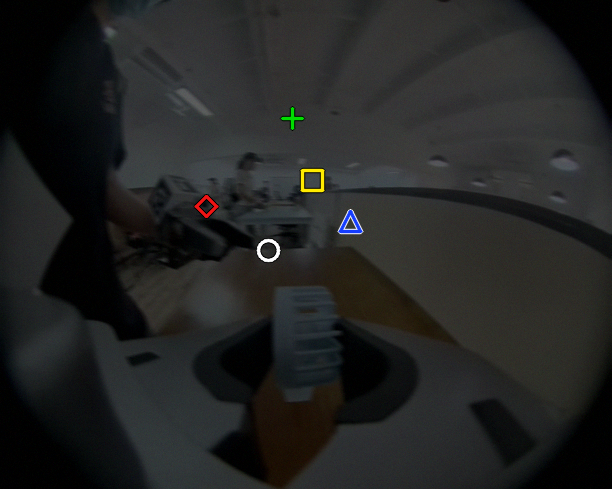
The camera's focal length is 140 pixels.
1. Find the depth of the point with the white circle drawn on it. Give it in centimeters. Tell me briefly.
Depth: 62.1cm.
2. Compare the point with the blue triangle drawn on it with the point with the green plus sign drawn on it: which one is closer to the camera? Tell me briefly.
The point with the blue triangle drawn on it, I think.
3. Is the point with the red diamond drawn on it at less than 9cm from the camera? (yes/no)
No.
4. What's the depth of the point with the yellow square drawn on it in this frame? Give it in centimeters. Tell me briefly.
Roughly 485.1cm from the viewpoint.
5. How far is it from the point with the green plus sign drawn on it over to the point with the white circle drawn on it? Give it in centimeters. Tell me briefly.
Approximately 422.2cm.
